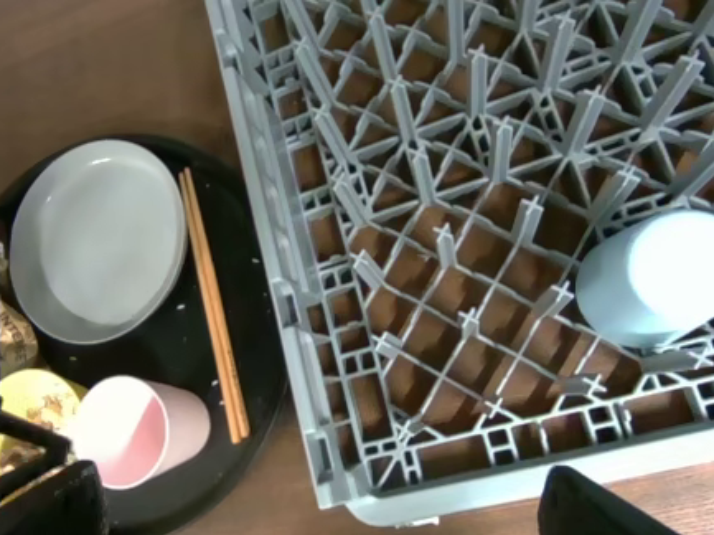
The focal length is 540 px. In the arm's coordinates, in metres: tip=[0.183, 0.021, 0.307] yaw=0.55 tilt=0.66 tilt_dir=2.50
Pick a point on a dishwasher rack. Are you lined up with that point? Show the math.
Dishwasher rack: pixel (452, 149)
Spot straight below the gripper: (430, 416)
Offset right in the picture ≈ 0.023 m
Offset up in the picture ≈ 0.200 m
Picture right, in the arm's axes = (cos(yaw), sin(yaw)) = (cos(0.55), sin(0.55)) = (0.853, 0.523)
Picture up, in the arm's axes = (-sin(yaw), cos(yaw)) = (-0.523, 0.853)
Move = offset right × picture right + offset up × picture up = 0.023 × (0.853, 0.523) + 0.200 × (-0.523, 0.853) = (-0.085, 0.183) m
New position = tip + move = (0.183, 0.021) + (-0.085, 0.183) = (0.098, 0.204) m
Length of the move = √((-0.085)² + 0.183²) = 0.202 m
Lined up (within 0.02 m)? 0.202 ≥ 0.02, so no
